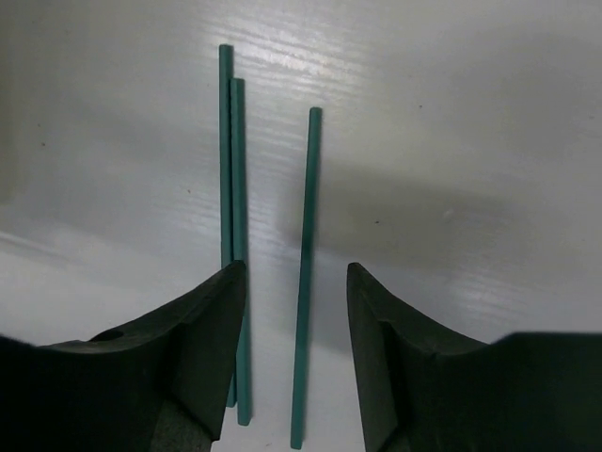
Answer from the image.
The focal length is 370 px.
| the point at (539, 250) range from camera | 15.1 cm |
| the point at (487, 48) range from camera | 13.0 cm |
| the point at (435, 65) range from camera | 13.5 cm |
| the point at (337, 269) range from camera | 17.2 cm |
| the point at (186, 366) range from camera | 8.0 cm |
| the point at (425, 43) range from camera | 13.4 cm |
